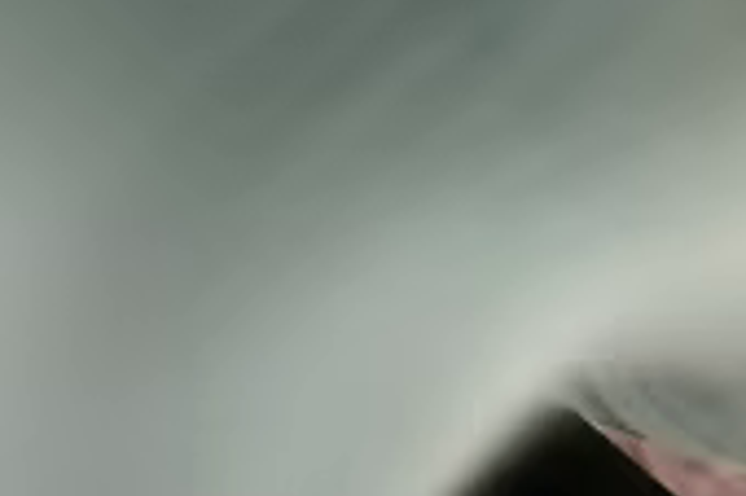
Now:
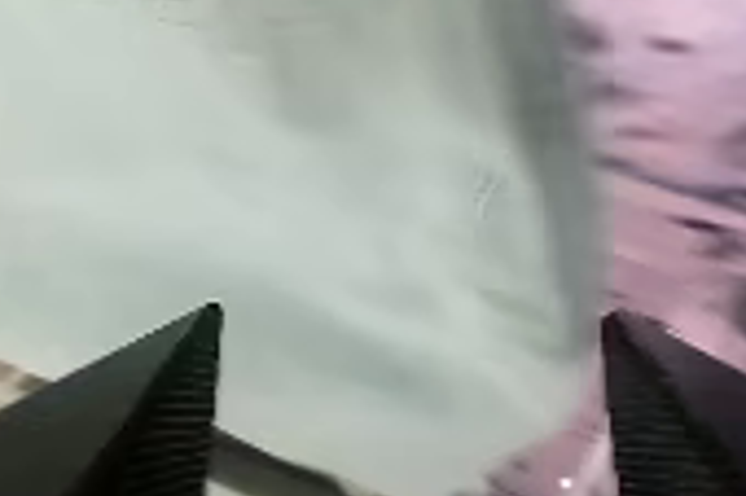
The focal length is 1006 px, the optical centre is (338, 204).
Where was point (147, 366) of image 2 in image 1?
on the gripper
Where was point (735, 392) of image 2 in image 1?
on the gripper
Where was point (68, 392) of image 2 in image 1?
on the gripper
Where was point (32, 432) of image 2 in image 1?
on the gripper
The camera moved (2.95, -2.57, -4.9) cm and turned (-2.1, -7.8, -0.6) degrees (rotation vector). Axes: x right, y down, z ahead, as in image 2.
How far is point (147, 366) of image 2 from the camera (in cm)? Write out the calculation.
Same point in image 1: it moves with the camera, so can't triangulate
Depth by eye ≈ 14.7 cm
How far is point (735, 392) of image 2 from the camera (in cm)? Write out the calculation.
Same point in image 1: it moves with the camera, so can't triangulate
Depth by eye ≈ 13.9 cm
